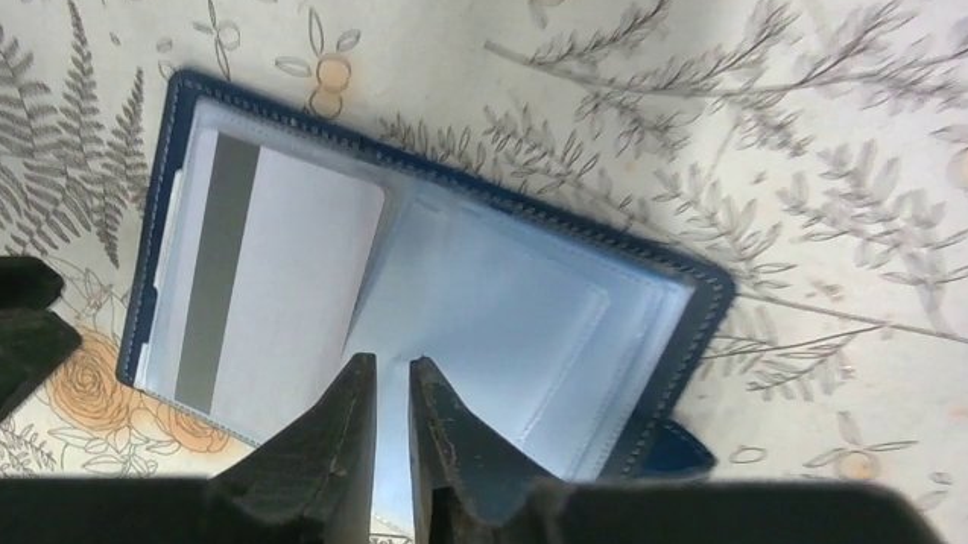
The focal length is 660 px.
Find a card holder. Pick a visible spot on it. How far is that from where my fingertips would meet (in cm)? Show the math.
Where the fingertips would meet: pixel (391, 373), depth ≈ 14.9 cm
Card holder: pixel (404, 262), depth ≈ 17.2 cm
Ahead = object depth - fingertip depth = 17.2 - 14.9 = 2.3 cm
Right of the fingertips ≈ 0.3 cm
Down from the fingertips ≈ -2.6 cm
Total distance = √(ahead² + right² + down²) = √(2.3² + 0.3² + (-2.6)²) = 3.5 cm
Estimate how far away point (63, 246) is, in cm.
21.1
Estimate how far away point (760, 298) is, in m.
0.162
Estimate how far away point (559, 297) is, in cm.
16.3
